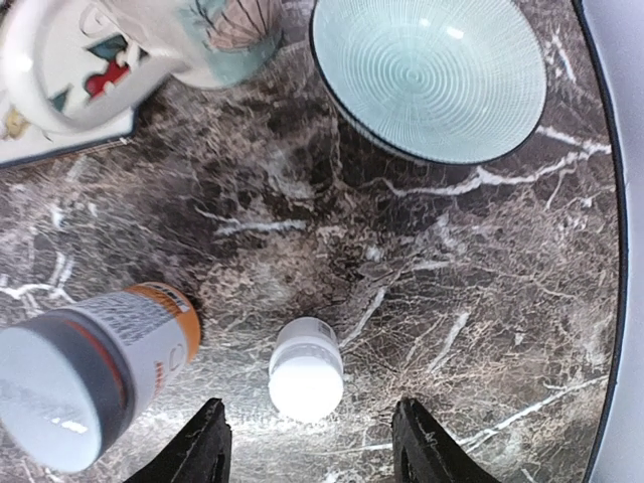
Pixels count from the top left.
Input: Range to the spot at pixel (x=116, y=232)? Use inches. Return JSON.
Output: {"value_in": 7.1}
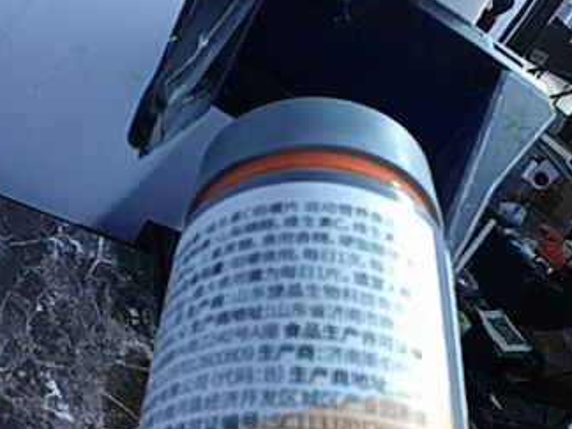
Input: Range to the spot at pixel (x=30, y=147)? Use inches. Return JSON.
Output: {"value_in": 26.9}
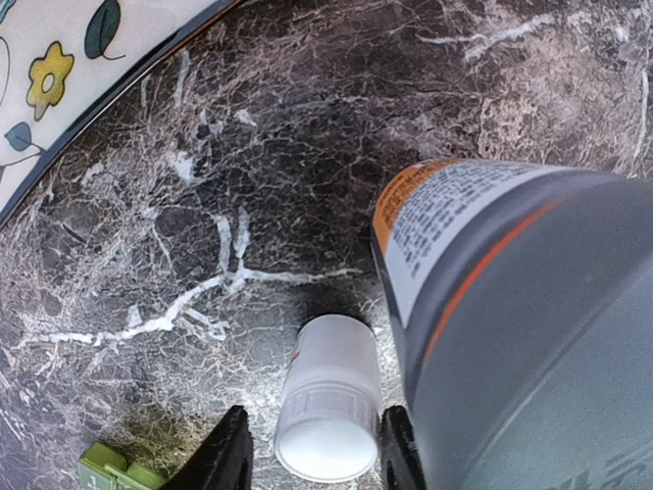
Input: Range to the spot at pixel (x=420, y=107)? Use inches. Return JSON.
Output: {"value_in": 4.4}
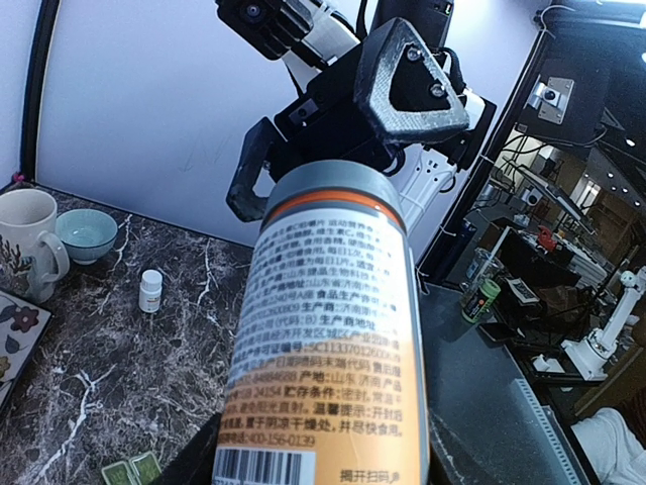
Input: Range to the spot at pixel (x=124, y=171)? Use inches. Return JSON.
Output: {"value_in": 25.9}
